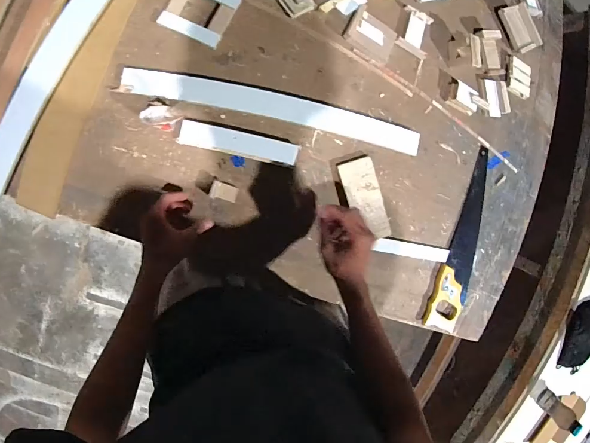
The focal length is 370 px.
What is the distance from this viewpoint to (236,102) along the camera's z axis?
59.9 centimetres

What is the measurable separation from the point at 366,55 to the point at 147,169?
0.44m

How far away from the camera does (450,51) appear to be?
0.67m

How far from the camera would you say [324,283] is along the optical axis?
0.70 metres

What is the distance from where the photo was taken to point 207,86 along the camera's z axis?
1.910 feet

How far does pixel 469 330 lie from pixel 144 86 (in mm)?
865

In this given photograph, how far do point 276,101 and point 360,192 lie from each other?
21.7cm

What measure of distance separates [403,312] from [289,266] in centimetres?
27.9

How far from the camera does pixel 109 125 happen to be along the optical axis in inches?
21.91

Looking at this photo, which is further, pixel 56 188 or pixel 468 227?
pixel 468 227

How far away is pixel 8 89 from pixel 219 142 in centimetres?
38.7

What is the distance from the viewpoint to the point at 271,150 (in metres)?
0.62

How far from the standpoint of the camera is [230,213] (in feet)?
2.04

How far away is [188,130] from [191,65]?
0.12 metres

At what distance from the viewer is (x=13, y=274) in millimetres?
1154

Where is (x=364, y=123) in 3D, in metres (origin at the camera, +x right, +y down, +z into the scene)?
(0.131, -0.175, 0.651)

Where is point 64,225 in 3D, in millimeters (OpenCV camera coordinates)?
(-845, 12, 1178)

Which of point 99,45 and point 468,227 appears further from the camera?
point 468,227

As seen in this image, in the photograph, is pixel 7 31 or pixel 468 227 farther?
pixel 468 227

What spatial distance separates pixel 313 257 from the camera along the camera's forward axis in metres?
0.68

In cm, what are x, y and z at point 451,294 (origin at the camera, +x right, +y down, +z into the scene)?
(34.5, 15.2, 74.2)
